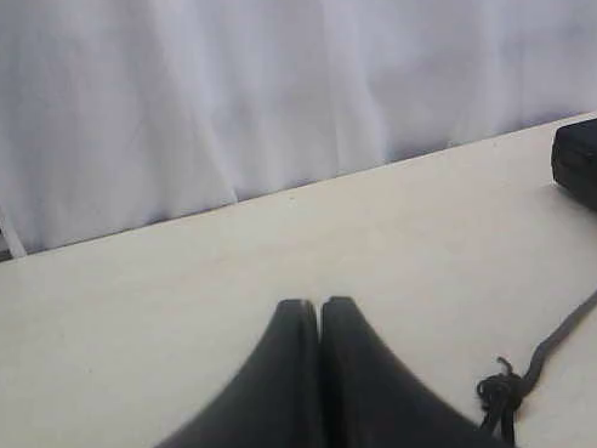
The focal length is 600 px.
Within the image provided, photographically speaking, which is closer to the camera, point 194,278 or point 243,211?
point 194,278

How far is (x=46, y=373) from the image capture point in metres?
0.474

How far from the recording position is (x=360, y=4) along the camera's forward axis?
632mm

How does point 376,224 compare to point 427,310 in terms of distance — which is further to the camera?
point 376,224

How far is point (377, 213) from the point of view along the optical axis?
614 mm

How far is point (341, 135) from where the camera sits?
0.694 metres

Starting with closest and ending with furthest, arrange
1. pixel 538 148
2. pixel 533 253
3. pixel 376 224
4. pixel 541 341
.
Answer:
pixel 541 341, pixel 533 253, pixel 376 224, pixel 538 148

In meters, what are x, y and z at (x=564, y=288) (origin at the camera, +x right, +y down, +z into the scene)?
(0.204, 0.049, 0.457)

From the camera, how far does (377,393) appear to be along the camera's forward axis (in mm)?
79

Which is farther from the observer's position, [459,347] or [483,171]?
[483,171]

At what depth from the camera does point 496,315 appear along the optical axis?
441mm

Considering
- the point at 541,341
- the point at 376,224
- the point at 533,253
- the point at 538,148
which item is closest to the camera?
the point at 541,341

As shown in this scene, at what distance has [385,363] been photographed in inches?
3.47

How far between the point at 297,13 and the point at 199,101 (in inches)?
5.41

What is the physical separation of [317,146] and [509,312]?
32.5 cm

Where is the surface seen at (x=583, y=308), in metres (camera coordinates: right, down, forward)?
(0.206, 0.061, 0.433)

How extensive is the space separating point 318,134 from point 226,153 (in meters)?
0.108

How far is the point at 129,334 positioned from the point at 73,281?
0.429 ft

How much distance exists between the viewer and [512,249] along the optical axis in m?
0.515

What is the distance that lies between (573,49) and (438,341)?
1.559ft

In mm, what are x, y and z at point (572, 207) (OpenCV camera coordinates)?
(259, -16, 562)

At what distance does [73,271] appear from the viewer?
2.014 feet

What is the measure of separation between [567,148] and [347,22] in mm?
260
